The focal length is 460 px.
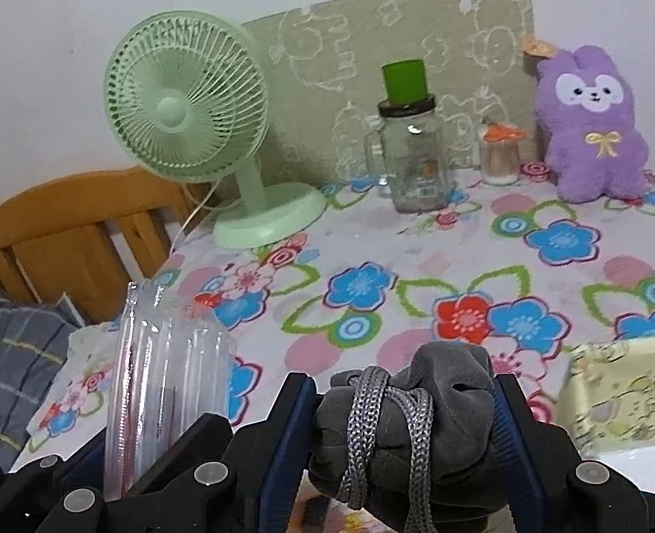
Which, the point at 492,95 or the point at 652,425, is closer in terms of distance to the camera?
the point at 652,425

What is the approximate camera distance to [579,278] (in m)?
0.374

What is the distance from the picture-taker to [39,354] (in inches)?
33.39

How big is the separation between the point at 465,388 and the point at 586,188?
469 millimetres

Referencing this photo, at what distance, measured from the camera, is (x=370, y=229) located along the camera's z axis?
0.561 metres

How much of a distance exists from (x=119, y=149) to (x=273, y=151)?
320 millimetres

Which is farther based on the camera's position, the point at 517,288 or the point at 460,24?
the point at 460,24

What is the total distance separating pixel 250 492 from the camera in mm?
76

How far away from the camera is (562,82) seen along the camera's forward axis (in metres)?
0.486

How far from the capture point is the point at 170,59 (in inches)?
17.34

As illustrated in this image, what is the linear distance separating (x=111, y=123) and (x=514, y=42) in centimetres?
54.6

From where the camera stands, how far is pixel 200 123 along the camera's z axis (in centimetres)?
47.9

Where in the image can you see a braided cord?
(419, 454)

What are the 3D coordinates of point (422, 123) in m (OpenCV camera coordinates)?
(0.108, -0.168, 0.507)

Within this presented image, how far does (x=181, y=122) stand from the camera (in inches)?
18.77

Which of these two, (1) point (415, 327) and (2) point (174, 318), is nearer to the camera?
(2) point (174, 318)

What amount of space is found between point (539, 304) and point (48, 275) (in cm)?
110.7

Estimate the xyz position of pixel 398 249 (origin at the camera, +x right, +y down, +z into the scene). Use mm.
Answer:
(79, -19, 505)
